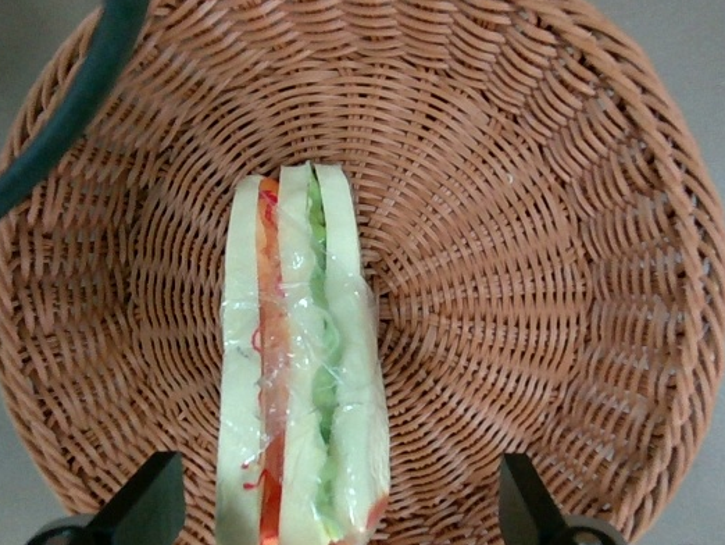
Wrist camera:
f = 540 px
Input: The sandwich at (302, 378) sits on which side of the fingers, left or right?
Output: left
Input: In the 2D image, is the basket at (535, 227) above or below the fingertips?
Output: Above.
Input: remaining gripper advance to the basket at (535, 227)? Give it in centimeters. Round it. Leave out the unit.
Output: 8
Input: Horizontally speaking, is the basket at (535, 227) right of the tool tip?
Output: Yes.
